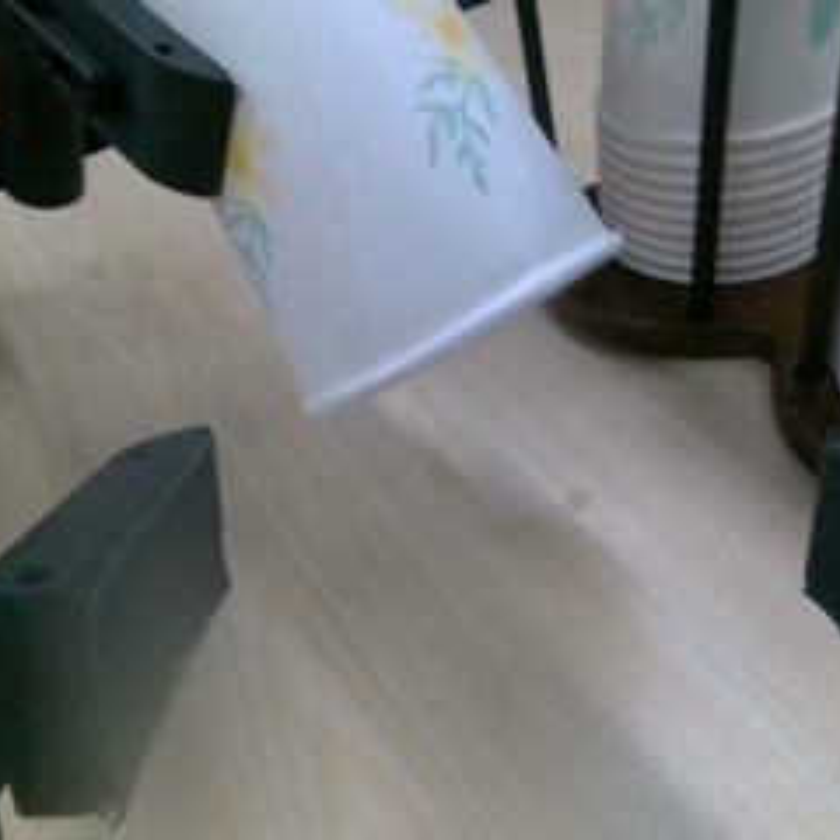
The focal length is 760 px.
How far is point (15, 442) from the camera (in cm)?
25.4
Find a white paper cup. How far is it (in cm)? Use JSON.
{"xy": [407, 218], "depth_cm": 11.8}
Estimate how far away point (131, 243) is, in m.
0.35
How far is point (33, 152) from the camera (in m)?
0.21
